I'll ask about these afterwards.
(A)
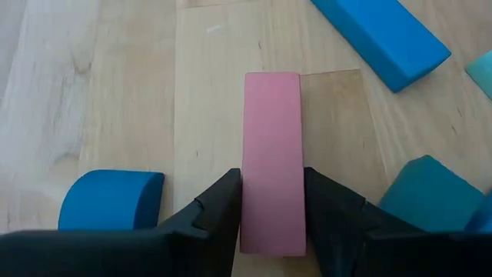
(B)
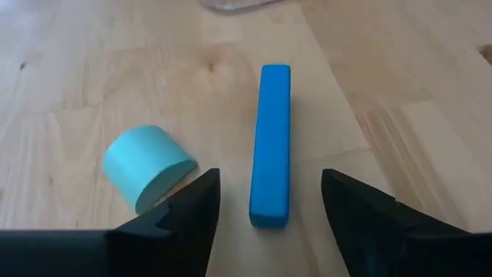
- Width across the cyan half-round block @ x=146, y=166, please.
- about 3.3 cm
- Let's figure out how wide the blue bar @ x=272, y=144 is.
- about 1.5 cm
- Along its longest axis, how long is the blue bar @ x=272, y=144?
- about 7.6 cm
